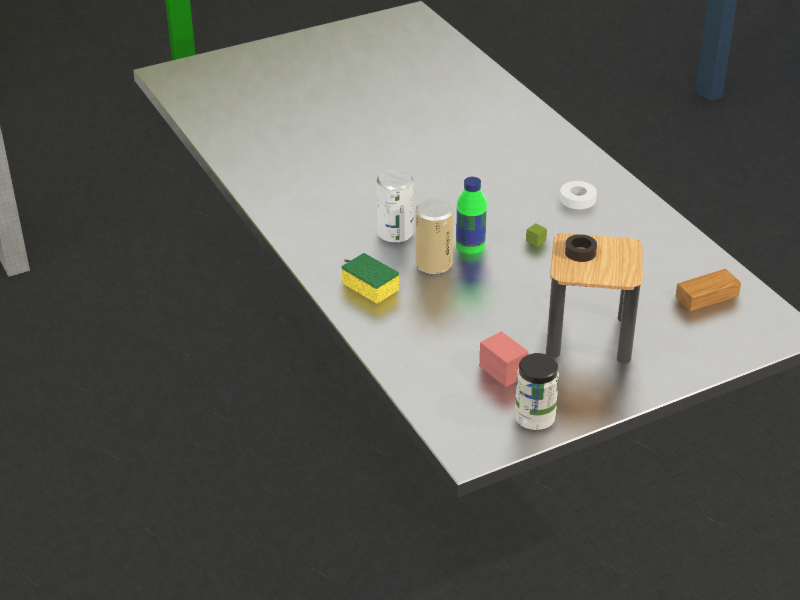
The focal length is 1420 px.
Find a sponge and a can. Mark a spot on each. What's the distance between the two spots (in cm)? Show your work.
Sponge: pixel (370, 278), depth ~ 243.4 cm
Can: pixel (395, 205), depth ~ 252.8 cm
Gap in the image plane ~ 13.8 cm
Depth gap = 252.8 - 243.4 = 9.4 cm
Straight-line distance = sqrt(gap in the image plane**2 + depth gap**2) = sqrt(13.8**2 + 9.4**2) = 16.7 cm
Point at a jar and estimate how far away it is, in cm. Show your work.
Location: (536, 391)
Edge pixels: (534, 429), (539, 353)
Apparent span = sqrt((539 - 534)**2 + (429 - 353)**2) = 76 px
Real span ~ 11.9 cm
Depth = focal length * real span / apparent span = 1420 * 11.9 / 76 = 222.3 cm
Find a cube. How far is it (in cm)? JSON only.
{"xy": [536, 234], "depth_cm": 255.7}
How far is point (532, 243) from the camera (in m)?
2.58
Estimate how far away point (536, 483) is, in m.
3.23
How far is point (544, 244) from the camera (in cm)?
257.7
